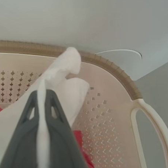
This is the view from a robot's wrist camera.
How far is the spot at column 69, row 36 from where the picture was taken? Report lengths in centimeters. About 21.7 cm from the camera.
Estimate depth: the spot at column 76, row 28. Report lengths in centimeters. It's roughly 20.4 cm from the lens.
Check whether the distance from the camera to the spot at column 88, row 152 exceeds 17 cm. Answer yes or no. yes
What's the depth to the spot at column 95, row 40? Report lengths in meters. Approximately 0.230 m.
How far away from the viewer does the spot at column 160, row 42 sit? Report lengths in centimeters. Depth: 24.8 cm.
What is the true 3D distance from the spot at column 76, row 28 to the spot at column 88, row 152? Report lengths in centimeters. 16.5 cm or so.
